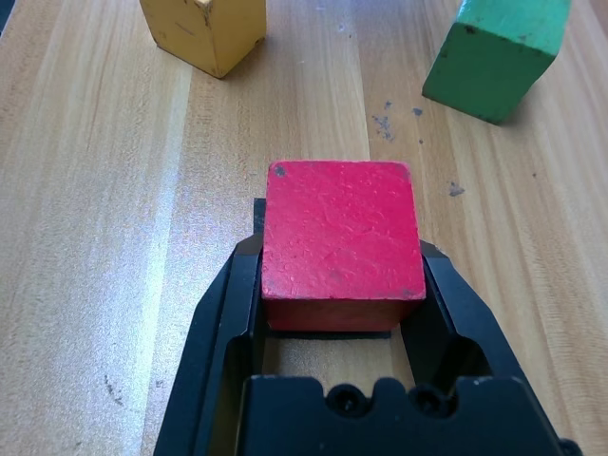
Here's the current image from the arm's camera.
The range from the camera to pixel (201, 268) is 138 millimetres.
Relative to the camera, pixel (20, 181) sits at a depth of 148 millimetres.
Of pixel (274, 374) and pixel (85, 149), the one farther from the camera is pixel (85, 149).
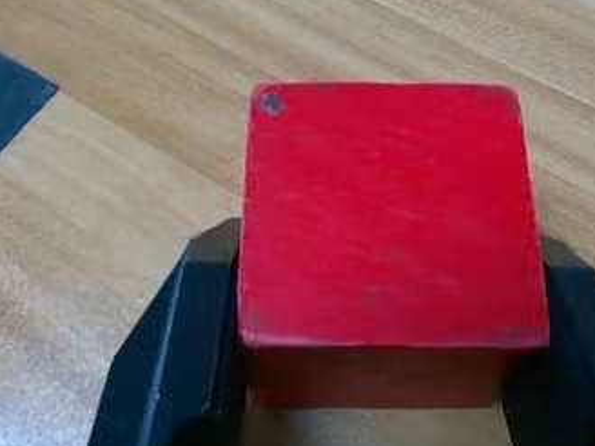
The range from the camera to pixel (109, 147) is 147 millimetres.
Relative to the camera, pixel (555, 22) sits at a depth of 158 millimetres.
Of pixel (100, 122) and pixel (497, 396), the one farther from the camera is pixel (100, 122).
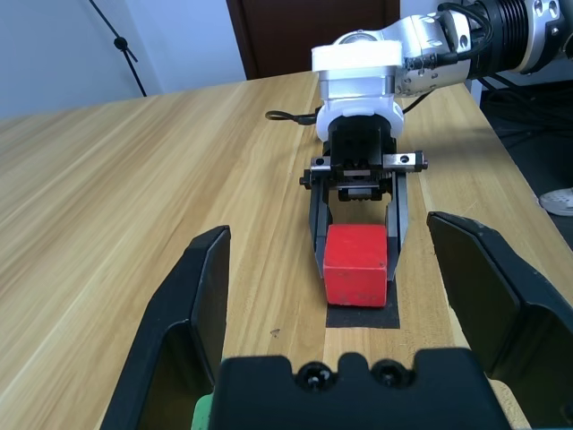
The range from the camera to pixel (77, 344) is 269 millimetres.
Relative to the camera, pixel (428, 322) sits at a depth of 232 millimetres.
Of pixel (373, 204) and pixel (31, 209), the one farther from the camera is pixel (31, 209).
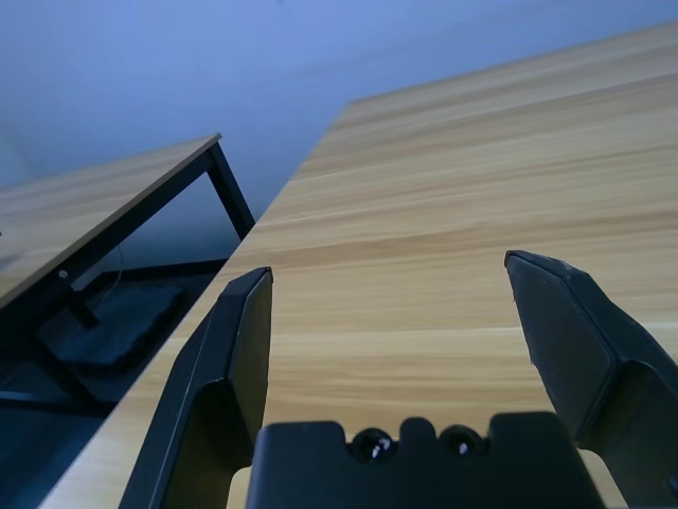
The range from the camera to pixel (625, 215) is 294 millimetres.
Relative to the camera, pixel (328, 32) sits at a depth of 1021 millimetres.
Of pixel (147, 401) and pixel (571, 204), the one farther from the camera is pixel (571, 204).
